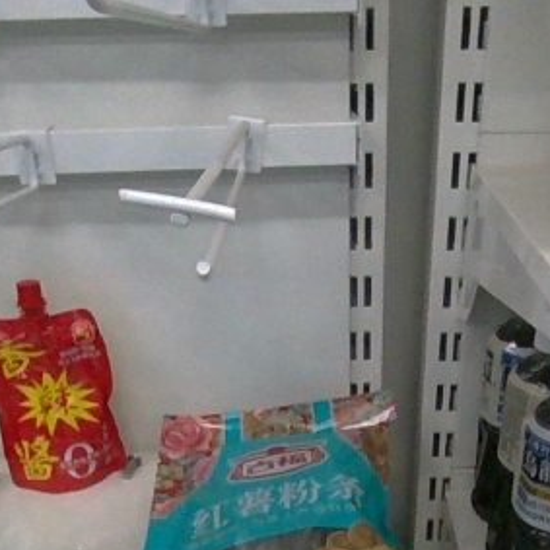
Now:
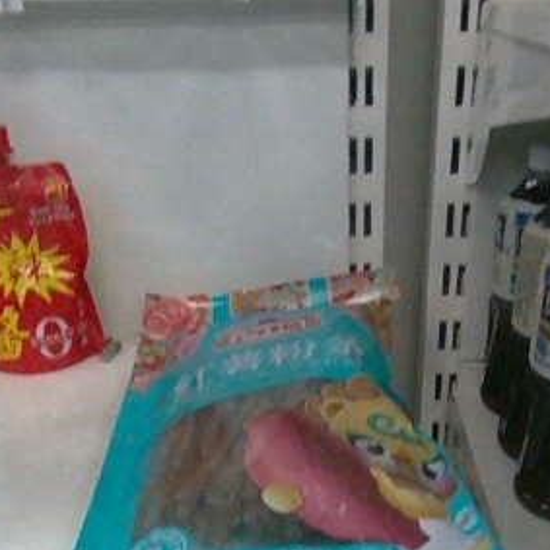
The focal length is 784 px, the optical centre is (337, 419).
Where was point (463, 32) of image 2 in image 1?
[454, 188]
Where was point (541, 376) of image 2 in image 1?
[522, 519]
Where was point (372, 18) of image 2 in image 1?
[371, 175]
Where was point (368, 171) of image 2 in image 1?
[367, 304]
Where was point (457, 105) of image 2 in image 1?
[449, 249]
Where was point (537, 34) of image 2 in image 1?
[516, 242]
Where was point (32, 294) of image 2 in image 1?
[61, 423]
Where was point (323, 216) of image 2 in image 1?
[326, 344]
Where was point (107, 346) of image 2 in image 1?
[128, 463]
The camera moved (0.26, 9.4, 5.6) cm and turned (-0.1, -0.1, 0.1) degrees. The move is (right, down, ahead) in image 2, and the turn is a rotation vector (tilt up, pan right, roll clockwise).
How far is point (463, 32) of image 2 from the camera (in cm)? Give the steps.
In image 1: (454, 188)
Lens distortion: small
Without the rotation = (454, 188) rotated by (0.1, 0.1, -0.1) degrees = (455, 186)
Disparity in y = 186 − 32 = 154 px
Pixels from centre = 186 − 419 = -233 px
Depth = (focal length × move down − pixels from centre × move ahead) ÷ disparity = (784 × 9.4 − (-233) × 5.6) ÷ 154 = (7369.6 − (-1304.8)) ÷ 154 = 8674.4 ÷ 154 = 56.3 cm
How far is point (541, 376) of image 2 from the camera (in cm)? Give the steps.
In image 1: (522, 519)
Lens distortion: small
Without the rotation = (522, 519) rotated by (0.1, 0.1, -0.1) degrees = (524, 517)
Disparity in y = 517 − 376 = 141 px
Pixels from centre = 517 − 419 = 98 px
Depth = (focal length × move down − pixels from centre × move ahead) ÷ disparity = (784 × 9.4 − 98 × 5.6) ÷ 141 = (7369.6 − 548.8) ÷ 141 = 6820.8 ÷ 141 = 48.4 cm
